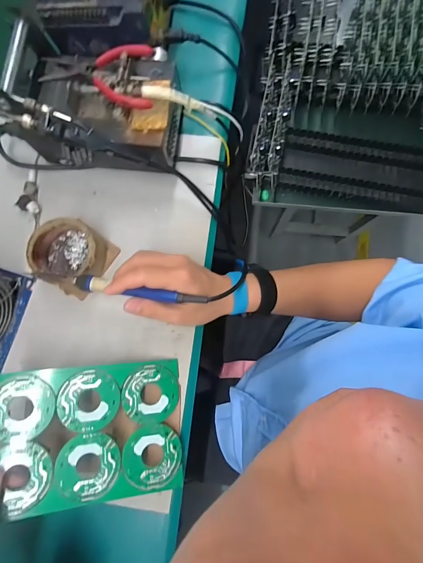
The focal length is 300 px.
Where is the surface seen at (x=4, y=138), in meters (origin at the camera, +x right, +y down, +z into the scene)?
(-0.285, -0.197, 0.413)

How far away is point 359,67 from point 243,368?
2.114 ft

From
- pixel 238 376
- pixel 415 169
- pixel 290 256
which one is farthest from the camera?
pixel 290 256

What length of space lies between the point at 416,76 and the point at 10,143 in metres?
0.730

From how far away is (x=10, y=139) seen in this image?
0.419 meters

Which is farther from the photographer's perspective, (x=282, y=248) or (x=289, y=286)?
(x=282, y=248)

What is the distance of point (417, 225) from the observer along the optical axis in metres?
1.122

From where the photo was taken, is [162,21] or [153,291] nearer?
[153,291]

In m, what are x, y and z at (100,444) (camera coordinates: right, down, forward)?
(-0.128, 0.189, 0.346)

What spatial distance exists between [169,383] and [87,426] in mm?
102

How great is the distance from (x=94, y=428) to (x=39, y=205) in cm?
30.0

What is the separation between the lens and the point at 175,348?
0.393 meters

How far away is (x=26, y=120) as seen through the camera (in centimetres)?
32.0

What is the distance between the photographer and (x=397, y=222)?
115.6cm

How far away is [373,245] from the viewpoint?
1.226 metres

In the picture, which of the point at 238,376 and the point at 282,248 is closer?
the point at 238,376

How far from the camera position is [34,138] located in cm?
37.9

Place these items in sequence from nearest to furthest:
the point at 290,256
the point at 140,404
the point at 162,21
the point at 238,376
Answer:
1. the point at 140,404
2. the point at 162,21
3. the point at 238,376
4. the point at 290,256

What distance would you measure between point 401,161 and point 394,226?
612 mm

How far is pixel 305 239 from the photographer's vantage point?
42.31 inches

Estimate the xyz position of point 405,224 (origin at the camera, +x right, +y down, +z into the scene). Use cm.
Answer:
(73.8, -21.8, 113.9)

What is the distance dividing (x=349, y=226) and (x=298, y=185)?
15.64 inches

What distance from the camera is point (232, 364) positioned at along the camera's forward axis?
1.900 feet
